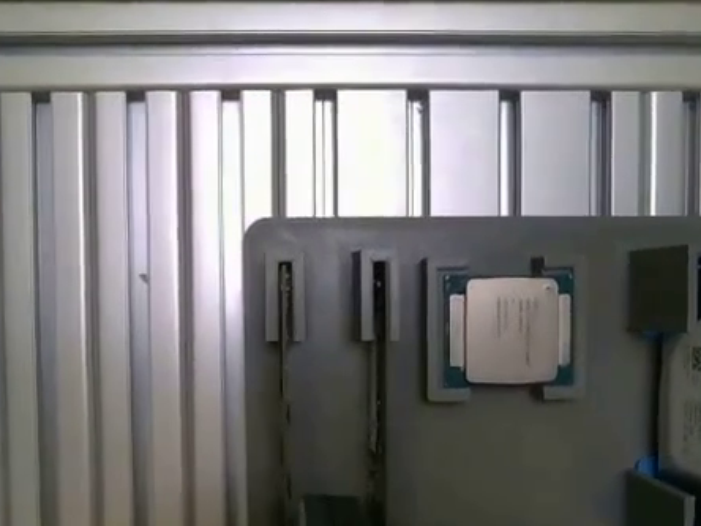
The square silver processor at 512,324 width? Around 1.7 inches across.
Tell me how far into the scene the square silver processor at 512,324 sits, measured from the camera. Around 9.7 inches.
